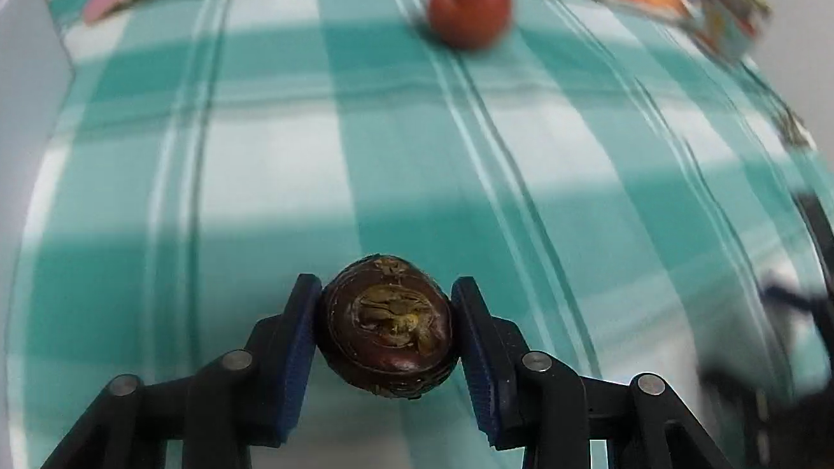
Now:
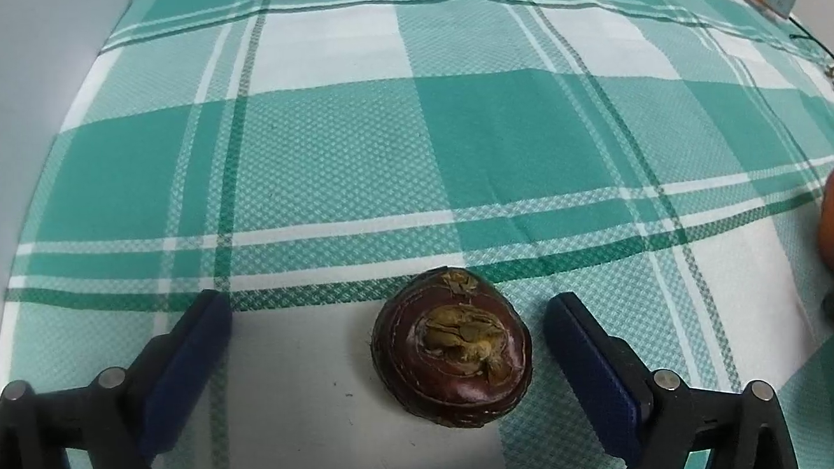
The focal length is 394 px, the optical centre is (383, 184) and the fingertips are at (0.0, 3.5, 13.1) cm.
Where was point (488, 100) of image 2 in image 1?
[420, 231]
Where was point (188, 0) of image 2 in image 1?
[133, 81]
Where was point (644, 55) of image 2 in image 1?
[583, 151]
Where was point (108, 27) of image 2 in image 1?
[54, 111]
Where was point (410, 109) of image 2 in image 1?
[349, 243]
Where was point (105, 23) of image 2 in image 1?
[51, 109]
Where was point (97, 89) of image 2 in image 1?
[50, 202]
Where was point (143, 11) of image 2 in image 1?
[88, 91]
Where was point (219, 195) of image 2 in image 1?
[187, 335]
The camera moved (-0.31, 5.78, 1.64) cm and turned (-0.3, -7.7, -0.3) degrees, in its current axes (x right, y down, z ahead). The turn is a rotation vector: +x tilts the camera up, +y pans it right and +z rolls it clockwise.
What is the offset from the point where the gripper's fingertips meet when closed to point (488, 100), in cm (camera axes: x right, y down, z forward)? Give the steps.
In image 1: (420, 231)
Lens distortion: small
Corrected for the turn = (420, 231) rotated by (0.3, 7.7, 0.3) degrees = (474, 230)
Disparity in y = 230 - 100 = 130 px
Pixels from centre = 230 - 184 = 46 px
Depth = (focal length × move down - pixels from centre × move ahead) / disparity = (394 × 5.78 - 46 × 1.64) / 130 = (2277.32 - 75.44) / 130 = 2201.88 / 130 = 16.9 cm
Right of the camera ≈ 4.7 cm
Down from the camera ≈ -3.8 cm
Offset = (right, down, depth) - fingertips = (4.7, -3.8, 16.9) - (0.0, 3.5, 13.1) = (4.7, -7.3, 3.8) cm
Between the fingers? no
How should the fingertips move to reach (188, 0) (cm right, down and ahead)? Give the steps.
In image 1: (133, 81)
Lens distortion: too large to triangulate
Estimated depth ≈ 24.0 cm
Right of the camera ≈ -14.3 cm
Down from the camera ≈ -13.5 cm
Offset = (right, down, depth) - fingertips = (-14.3, -13.5, 24.0) - (0.0, 3.5, 13.1) = (-14.3, -17.0, 10.9) cm
Between the fingers? no
